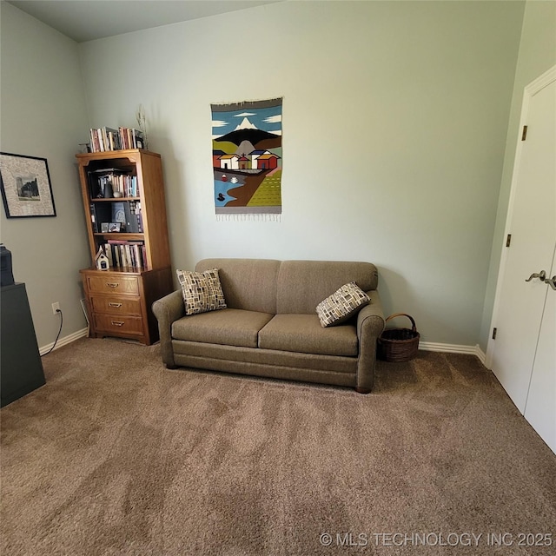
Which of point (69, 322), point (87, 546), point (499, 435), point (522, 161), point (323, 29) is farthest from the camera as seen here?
point (69, 322)

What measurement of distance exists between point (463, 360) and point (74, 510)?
9.37 feet

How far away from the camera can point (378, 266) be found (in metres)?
2.78

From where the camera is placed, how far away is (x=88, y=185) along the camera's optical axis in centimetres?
305

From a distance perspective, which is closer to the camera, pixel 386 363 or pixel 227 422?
pixel 227 422

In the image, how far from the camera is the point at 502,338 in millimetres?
2271

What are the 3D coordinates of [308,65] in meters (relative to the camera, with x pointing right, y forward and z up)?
(0.27, 2.60, 1.85)

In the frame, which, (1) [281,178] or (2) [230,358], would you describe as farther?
(1) [281,178]

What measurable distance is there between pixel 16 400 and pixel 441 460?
2.80m

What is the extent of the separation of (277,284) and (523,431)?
1960mm

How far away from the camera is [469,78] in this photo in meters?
2.32

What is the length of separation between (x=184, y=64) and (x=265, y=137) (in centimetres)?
108

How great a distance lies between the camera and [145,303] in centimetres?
291

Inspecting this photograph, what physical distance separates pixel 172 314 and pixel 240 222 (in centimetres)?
113

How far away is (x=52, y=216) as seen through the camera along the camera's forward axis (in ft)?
9.62

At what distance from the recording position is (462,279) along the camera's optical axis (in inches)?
104

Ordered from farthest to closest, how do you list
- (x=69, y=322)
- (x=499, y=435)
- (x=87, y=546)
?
(x=69, y=322) → (x=499, y=435) → (x=87, y=546)

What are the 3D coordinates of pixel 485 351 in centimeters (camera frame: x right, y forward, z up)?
(178, 257, -63)

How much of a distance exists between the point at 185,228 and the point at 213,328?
1358 mm

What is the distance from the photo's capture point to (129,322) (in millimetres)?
2996

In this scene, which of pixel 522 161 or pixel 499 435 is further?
pixel 522 161

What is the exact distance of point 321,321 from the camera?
236cm

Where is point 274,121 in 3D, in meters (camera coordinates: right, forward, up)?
(-0.04, 2.76, 1.44)
